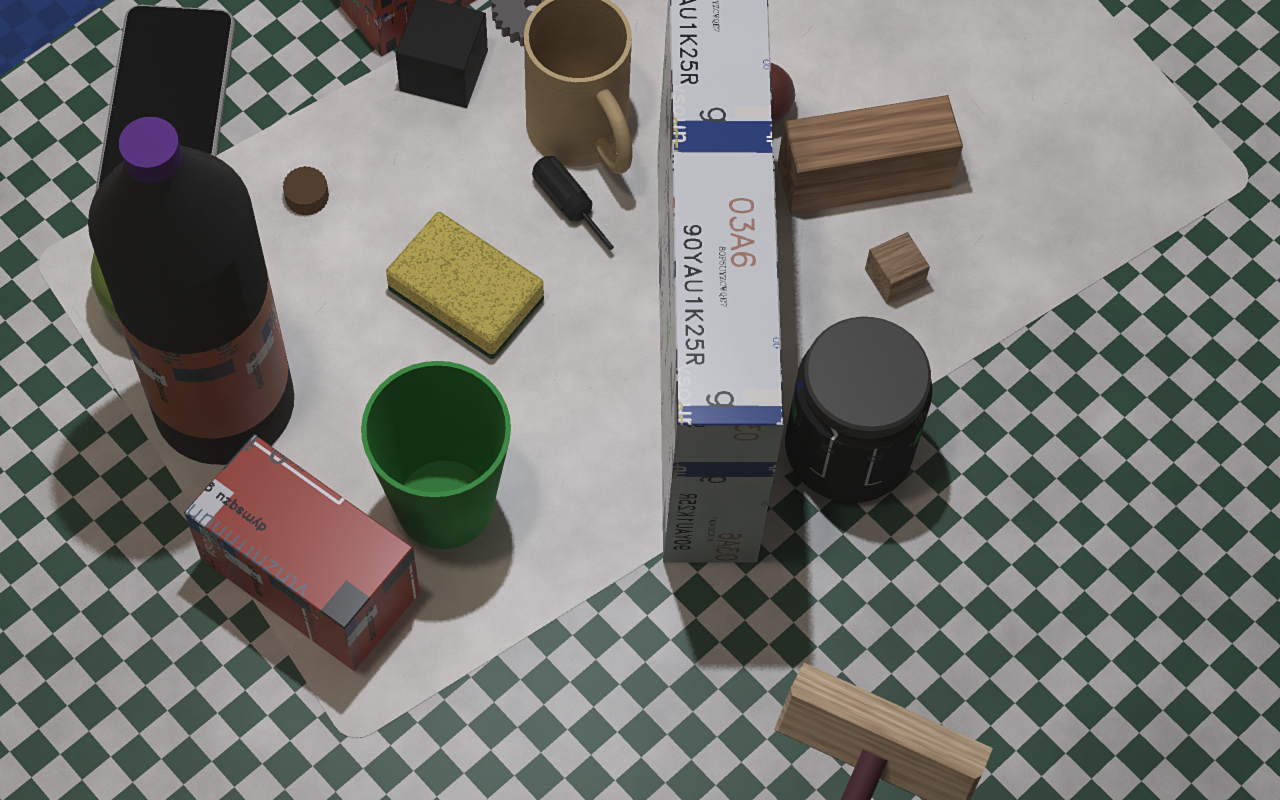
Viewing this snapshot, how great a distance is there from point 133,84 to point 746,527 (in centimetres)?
51.6

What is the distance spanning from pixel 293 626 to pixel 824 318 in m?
0.388

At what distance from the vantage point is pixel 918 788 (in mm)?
1080

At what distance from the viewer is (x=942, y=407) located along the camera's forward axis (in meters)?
1.562

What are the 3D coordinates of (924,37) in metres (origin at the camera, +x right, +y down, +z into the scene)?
(0.192, -0.245, 1.677)

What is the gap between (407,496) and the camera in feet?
4.639

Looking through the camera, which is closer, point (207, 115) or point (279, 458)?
point (279, 458)

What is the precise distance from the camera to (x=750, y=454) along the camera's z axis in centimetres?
136.4

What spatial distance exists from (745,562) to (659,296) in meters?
0.188

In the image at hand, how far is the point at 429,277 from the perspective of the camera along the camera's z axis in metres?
1.560

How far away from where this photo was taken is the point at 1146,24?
1.688m

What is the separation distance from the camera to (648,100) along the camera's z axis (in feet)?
5.414

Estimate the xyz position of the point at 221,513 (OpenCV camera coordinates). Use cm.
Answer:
(-24.2, 6.6, 143.5)

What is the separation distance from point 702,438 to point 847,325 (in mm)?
161

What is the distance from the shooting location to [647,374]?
1565 millimetres

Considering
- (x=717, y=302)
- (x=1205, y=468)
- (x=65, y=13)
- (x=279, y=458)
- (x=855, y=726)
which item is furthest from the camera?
(x=65, y=13)
